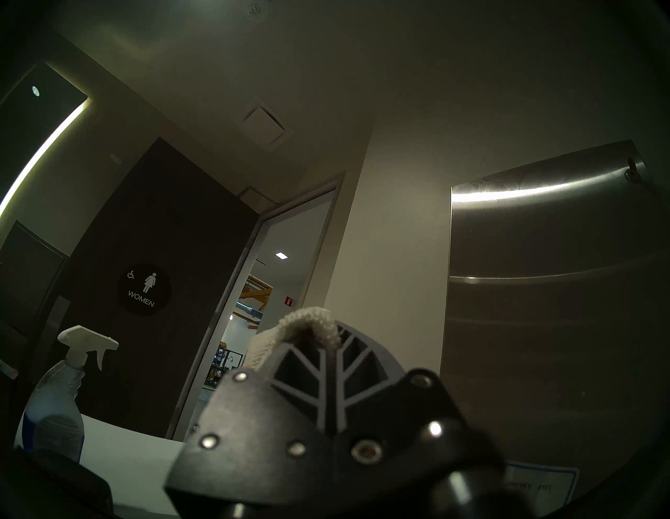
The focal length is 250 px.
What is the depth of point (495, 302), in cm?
29.6
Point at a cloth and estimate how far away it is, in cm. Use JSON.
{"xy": [317, 319], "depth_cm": 9.2}
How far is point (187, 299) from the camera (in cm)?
155.6
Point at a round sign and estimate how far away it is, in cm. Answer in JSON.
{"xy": [145, 287], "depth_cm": 136.8}
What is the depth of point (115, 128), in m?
1.51
